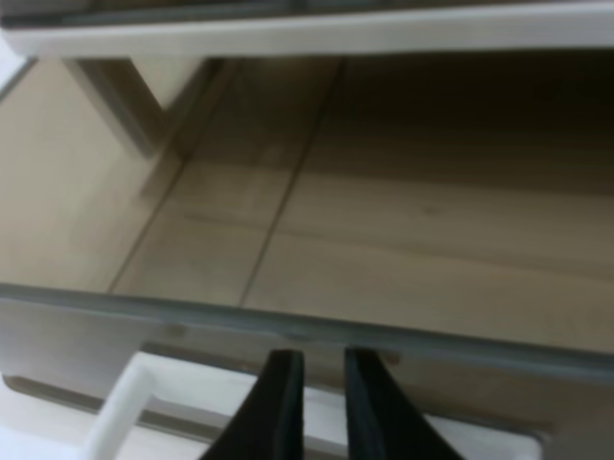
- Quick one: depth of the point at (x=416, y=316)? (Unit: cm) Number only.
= 22.4
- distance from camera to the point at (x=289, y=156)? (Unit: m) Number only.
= 0.308
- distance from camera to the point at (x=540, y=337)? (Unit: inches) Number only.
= 8.1
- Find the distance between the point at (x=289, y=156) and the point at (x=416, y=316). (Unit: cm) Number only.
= 12.3
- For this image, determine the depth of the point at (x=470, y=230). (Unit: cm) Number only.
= 24.3
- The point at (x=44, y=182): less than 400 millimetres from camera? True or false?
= True
